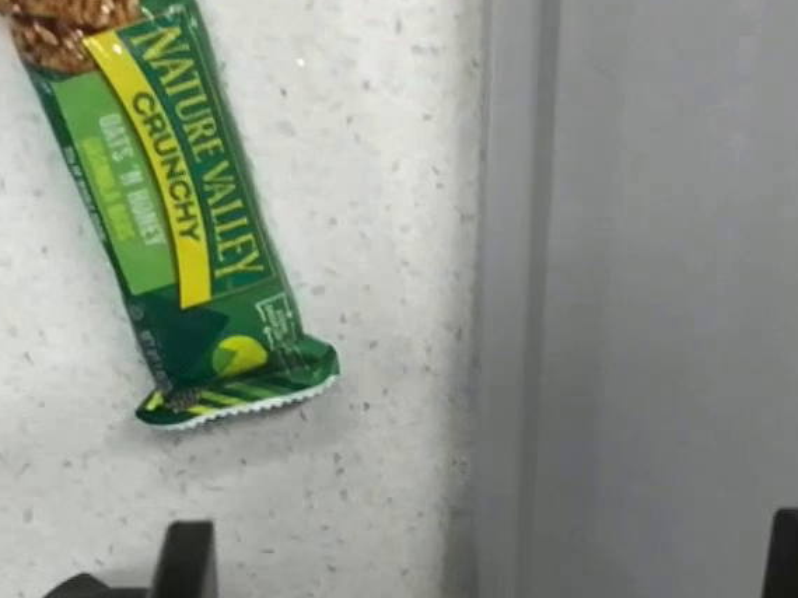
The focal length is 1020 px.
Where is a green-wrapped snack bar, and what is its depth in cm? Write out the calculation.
Pixel: (95, 2)
Edges: (82, 193), (236, 135)
Apparent size = √((236 - 82)² + (193 - 135)²) = 165 px
Real size ≈ 4.0 cm
Depth = focal length · real size / apparent size = 1020 · 4.0 / 165 = 24.7 cm
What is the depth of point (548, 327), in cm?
28.0
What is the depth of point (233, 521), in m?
0.301
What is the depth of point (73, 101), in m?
0.238
